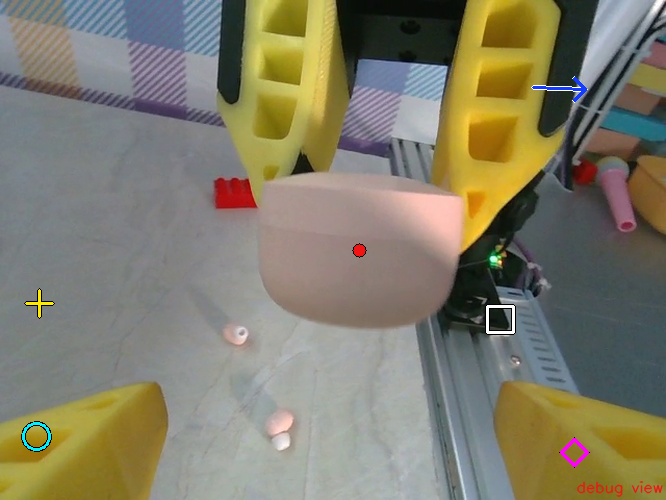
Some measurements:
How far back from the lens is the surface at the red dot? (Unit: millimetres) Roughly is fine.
The camera is separated from the surface at the red dot by 64 millimetres.

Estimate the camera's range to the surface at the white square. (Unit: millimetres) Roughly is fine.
The surface at the white square appears at a camera distance of 403 millimetres.

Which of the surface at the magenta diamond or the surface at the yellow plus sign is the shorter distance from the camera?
In the comparison between the surface at the magenta diamond and the surface at the yellow plus sign, the closer to the camera is the surface at the magenta diamond.

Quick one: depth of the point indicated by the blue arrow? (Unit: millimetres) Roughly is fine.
The point indicated by the blue arrow is at a depth of 334 millimetres.

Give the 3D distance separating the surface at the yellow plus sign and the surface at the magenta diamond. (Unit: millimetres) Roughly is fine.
The surface at the magenta diamond lies at a distance from the surface at the yellow plus sign of about 381 millimetres.

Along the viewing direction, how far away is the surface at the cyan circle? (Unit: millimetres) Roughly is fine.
The camera sees the surface at the cyan circle at a depth of 67 millimetres.

